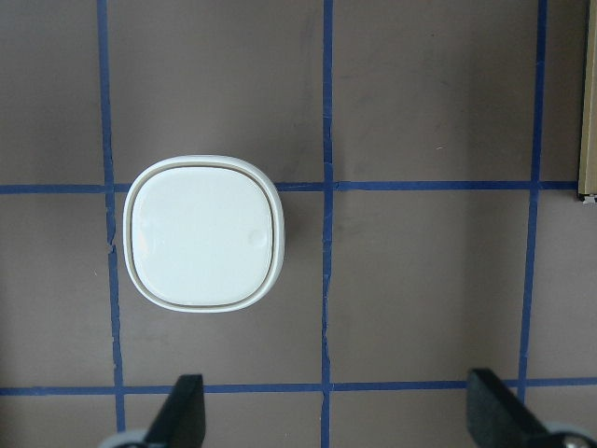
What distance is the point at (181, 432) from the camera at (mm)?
118 millimetres
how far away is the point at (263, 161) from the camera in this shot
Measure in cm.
47 centimetres
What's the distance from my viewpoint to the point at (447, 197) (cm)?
48 centimetres
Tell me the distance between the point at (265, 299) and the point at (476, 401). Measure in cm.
36 centimetres
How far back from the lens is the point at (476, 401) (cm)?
14 centimetres
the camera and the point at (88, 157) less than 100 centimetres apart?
Yes
